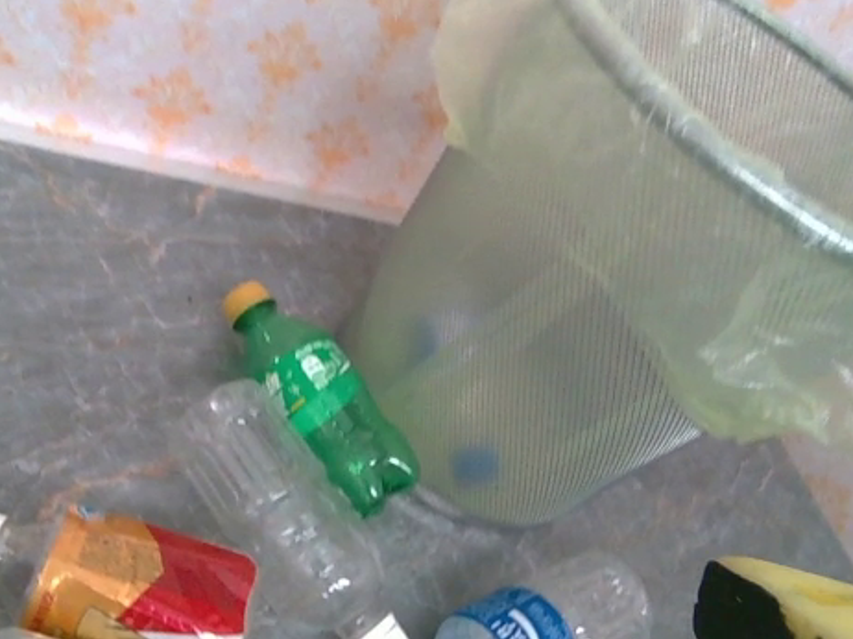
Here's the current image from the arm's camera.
**If a left-to-right scan line sweeps across the photo, does it pass the gripper before or after the yellow cap located at (248,292)?**
After

**After spinning the image a half circle, would the yellow cap located at (248,292) lie right or left of centre?**
Right

